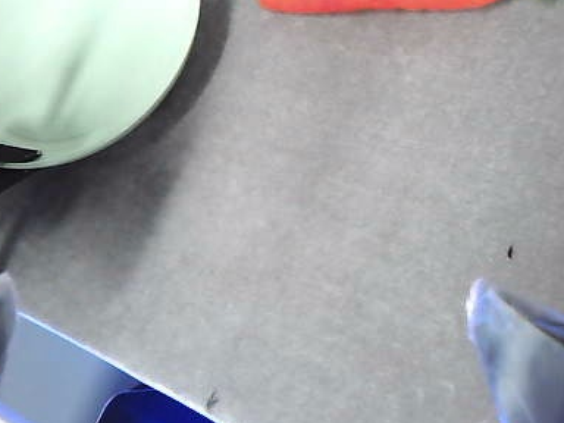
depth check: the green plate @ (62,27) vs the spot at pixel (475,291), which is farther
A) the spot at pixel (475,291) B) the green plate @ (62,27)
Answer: B
